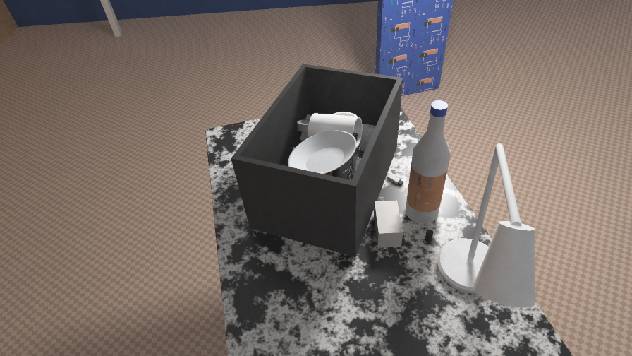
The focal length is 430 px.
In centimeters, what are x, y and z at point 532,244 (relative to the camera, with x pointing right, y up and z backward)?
(25.9, -7.9, -51.1)

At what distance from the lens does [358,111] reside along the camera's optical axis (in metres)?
1.12

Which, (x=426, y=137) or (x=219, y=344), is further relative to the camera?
(x=219, y=344)

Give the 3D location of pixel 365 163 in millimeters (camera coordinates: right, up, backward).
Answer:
(95, 28, -812)

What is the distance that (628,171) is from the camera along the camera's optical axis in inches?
78.72

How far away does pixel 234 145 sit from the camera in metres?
1.22

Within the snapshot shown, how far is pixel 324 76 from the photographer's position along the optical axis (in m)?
1.08

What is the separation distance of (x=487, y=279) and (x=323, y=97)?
28.35 inches

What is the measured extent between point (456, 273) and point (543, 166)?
4.827 feet

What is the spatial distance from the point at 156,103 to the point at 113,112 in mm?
265

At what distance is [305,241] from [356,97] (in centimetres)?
39.5

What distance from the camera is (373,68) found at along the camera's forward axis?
2798mm

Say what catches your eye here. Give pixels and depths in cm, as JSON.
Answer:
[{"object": "block", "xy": [388, 224], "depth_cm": 92.0}, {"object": "bottle", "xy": [429, 169], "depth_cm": 86.0}, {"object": "plate", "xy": [323, 152], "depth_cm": 93.1}]

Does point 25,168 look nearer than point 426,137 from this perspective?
No

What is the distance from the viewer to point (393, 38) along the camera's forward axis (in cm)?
227.6

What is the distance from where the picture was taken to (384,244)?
93.1 centimetres

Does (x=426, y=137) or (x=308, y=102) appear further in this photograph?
(x=308, y=102)

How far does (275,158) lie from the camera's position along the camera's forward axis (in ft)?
3.37
